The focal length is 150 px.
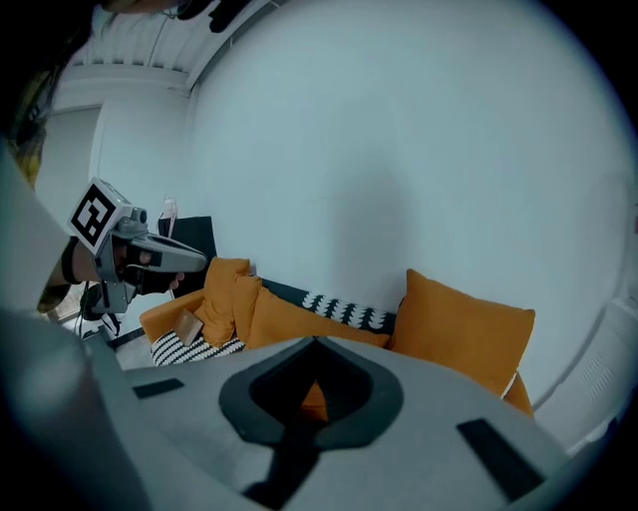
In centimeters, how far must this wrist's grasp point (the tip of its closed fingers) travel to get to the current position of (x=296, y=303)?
50.3

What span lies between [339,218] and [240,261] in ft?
1.880

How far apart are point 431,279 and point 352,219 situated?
28.0cm

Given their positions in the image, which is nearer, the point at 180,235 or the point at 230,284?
the point at 230,284

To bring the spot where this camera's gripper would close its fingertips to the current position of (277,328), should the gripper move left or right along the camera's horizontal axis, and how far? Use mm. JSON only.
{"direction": "left", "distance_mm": 133}

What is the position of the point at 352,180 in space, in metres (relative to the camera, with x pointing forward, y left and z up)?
(0.417, -0.103, 0.249)

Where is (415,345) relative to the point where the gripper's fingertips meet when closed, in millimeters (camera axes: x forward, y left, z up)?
(171, -224, -134)

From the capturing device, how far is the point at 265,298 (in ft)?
1.908

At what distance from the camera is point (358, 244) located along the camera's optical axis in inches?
18.04

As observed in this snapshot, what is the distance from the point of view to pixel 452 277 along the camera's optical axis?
325 mm

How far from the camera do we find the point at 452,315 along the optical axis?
0.252 m

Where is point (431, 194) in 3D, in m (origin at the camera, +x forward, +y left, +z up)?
(0.313, -0.289, 0.175)

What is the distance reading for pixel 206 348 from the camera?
0.592 meters

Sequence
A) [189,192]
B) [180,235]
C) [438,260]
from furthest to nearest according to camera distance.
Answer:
1. [189,192]
2. [180,235]
3. [438,260]

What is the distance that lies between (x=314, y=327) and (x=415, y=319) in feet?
0.932

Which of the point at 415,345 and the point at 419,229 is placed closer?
the point at 415,345

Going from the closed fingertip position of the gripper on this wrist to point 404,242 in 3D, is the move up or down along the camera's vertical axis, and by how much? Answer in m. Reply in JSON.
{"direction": "up", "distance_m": 0.109}

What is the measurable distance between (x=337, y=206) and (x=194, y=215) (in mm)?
1479

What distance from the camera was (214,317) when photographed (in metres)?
0.692

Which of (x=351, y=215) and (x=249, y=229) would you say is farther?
(x=249, y=229)

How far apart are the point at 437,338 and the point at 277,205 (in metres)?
0.684

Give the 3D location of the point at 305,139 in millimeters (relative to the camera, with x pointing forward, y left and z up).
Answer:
(458, 47, 449)

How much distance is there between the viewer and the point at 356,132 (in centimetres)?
36.7

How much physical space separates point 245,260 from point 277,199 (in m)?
0.374

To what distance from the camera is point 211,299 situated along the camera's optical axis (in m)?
0.744

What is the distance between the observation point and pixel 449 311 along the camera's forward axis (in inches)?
10.21

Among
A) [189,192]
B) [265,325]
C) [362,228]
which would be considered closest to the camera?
[362,228]
